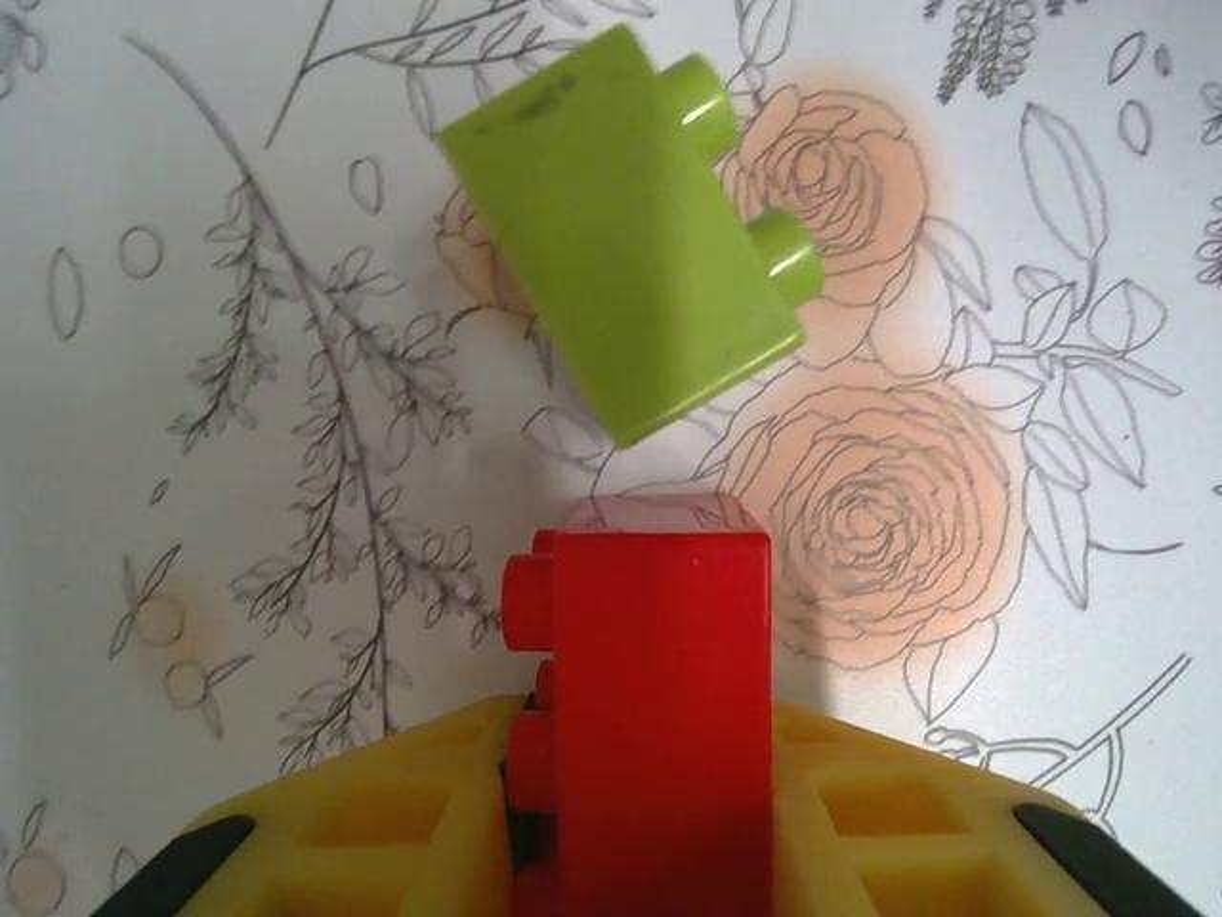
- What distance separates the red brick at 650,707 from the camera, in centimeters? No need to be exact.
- 6 centimeters.
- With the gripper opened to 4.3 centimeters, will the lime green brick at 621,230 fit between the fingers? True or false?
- True.
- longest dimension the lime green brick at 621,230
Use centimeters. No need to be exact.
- 3 centimeters.
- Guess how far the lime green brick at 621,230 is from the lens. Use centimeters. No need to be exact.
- 6 centimeters.
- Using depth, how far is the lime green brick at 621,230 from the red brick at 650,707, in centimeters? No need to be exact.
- 4 centimeters.
